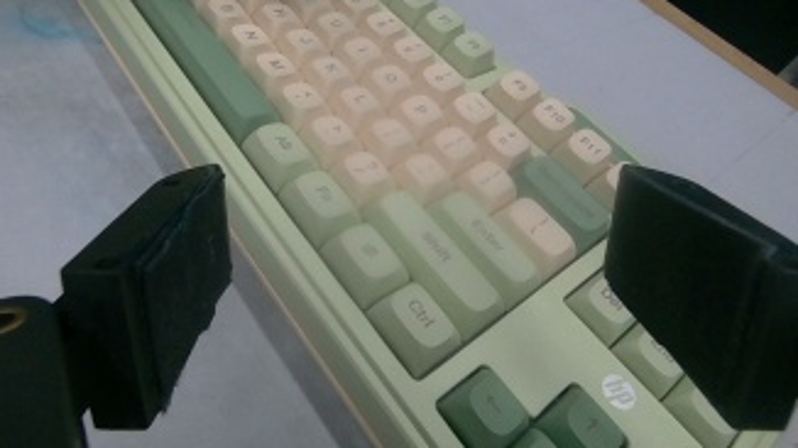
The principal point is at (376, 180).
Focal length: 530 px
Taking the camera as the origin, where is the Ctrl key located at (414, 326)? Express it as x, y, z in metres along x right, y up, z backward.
[0.011, -0.039, -0.143]
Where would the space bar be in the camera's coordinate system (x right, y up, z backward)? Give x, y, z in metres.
[-0.045, 0.025, -0.180]
